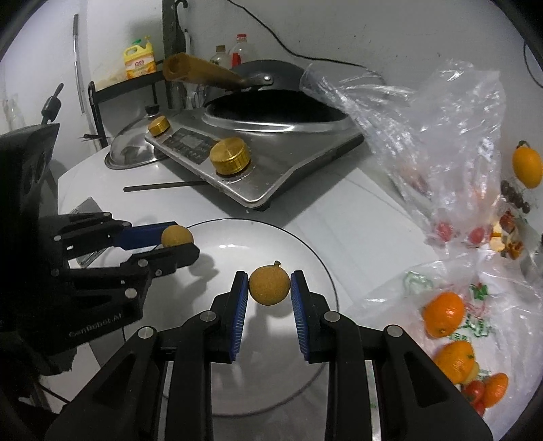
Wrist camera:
Q: Give the 3D distance separating pixel x=290, y=245 and pixel x=222, y=49.
A: Approximately 736 millimeters.
Q: Distance of pixel x=223, y=227 from the lens?
A: Roughly 207 millimeters.
Q: Which of these is closer to the viewer: pixel x=222, y=49 or pixel x=290, y=245?
A: Pixel x=290, y=245 sits closer.
Q: Does the camera see pixel x=107, y=141 from a shorter distance than pixel x=230, y=112?
A: nope
Q: From where this photo was taken, how far away is pixel x=322, y=122?
A: About 266 millimeters.
Q: How far is pixel x=181, y=75 from me, looking through this camera?
A: 146 millimeters from the camera.
Q: How far off is pixel x=223, y=227 from pixel x=230, y=112?
A: Roughly 199 millimeters.
Q: Please give distance of pixel x=107, y=141 from pixel x=322, y=122.
A: It's about 864 millimeters.
